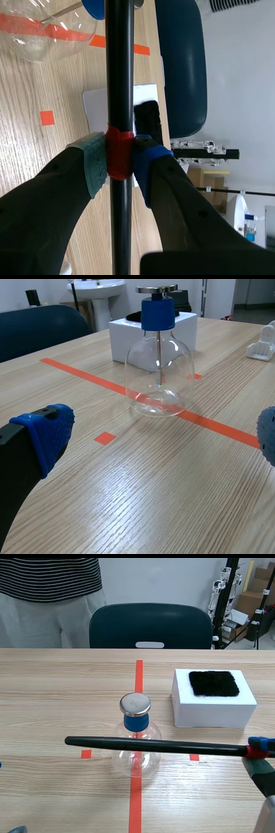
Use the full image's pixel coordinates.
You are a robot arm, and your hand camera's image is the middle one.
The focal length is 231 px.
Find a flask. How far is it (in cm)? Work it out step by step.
Location: (159, 370)
Edges: (160, 286), (160, 417)
Size in the image = 417 − 286 = 131 px
Physical size ≈ 15.2 cm
Depth = focal length × physical size ÷ size in the image = 231 × 15.2 ÷ 131 = 26.8 cm
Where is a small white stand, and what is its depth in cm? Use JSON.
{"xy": [266, 342], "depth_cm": 45.3}
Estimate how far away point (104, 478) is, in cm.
22.9
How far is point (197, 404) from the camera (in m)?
0.335
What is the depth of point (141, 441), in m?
0.273
